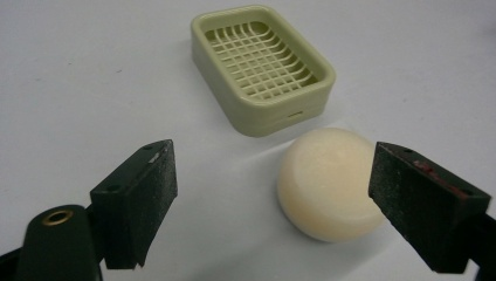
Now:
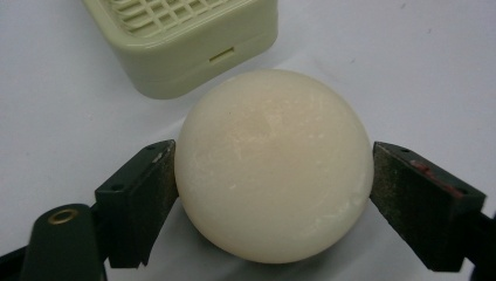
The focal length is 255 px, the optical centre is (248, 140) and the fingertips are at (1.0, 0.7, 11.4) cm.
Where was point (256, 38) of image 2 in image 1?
[316, 107]
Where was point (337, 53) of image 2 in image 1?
[364, 123]
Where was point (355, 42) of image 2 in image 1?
[375, 118]
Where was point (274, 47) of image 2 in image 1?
[323, 114]
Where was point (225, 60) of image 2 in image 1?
[296, 117]
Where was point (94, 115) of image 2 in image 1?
[206, 140]
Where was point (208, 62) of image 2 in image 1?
[287, 118]
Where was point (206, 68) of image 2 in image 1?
[284, 121]
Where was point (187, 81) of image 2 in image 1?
[271, 127]
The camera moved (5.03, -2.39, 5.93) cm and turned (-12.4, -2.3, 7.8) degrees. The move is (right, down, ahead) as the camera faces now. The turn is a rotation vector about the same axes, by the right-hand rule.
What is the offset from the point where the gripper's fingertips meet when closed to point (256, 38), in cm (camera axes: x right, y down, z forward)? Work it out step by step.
Match in image 1: (316, 107)
Lens distortion: small
Corrected for the turn = (316, 107) rotated by (12.4, 2.3, -7.8) degrees = (322, 37)
Parallax in x = 322 − 256 = 66 px
Pixels from centre = 322 − 248 = 74 px
Depth = (focal length × move right − pixels from centre × move ahead) ÷ parallax = (255 × 5.03 − 74 × 5.93) ÷ 66 = (1282.65 − 438.82) ÷ 66 = 843.83 ÷ 66 = 12.8 cm
Right of the camera = (x − centre x) × depth ÷ focal length = (256 − 248) × 12.8 ÷ 255 = 0.4 cm
Down from the camera = (y − centre y) × depth ÷ focal length = (38 − 140) × 12.8 ÷ 255 = -5.1 cm
Offset = (right, down, depth) − fingertips = (0.4, -5.1, 12.8) − (1.0, 0.7, 11.4) = (-0.6, -5.8, 1.4) cm
Between the fingers? no
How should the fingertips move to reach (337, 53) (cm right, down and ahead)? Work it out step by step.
Match in image 1: (364, 123)
Lens distortion: small
Corrected for the turn = (364, 123) rotated by (12.4, 2.3, -7.8) degrees = (375, 47)
Parallax in x = 375 − 337 = 38 px
Pixels from centre = 375 − 248 = 127 px
Depth = (focal length × move right − pixels from centre × move ahead) ÷ parallax = (255 × 5.03 − 127 × 5.93) ÷ 38 = (1282.65 − 753.11) ÷ 38 = 529.54 ÷ 38 = 13.9 cm
Right of the camera = (x − centre x) × depth ÷ focal length = (337 − 248) × 13.9 ÷ 255 = 4.9 cm
Down from the camera = (y − centre y) × depth ÷ focal length = (53 − 140) × 13.9 ÷ 255 = -4.7 cm
Offset = (right, down, depth) − fingertips = (4.9, -4.7, 13.9) − (1.0, 0.7, 11.4) = (3.9, -5.4, 2.5) cm
Between the fingers? no
